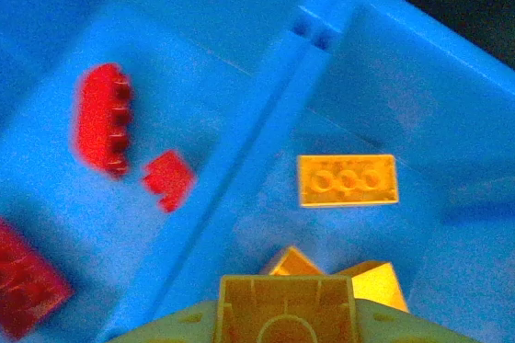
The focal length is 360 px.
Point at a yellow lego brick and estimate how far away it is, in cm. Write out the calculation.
Pixel: (333, 179)
Endpoints: (347, 154), (348, 205)
Size in pixels = √((348 − 347)² + (205 − 154)²) = 51 px
Actual size ≈ 3.2 cm
Depth = focal length × actual size ÷ size in pixels = 360 × 3.2 ÷ 51 = 22.6 cm
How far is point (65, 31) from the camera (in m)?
0.22
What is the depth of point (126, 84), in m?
0.21
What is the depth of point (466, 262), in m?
0.21
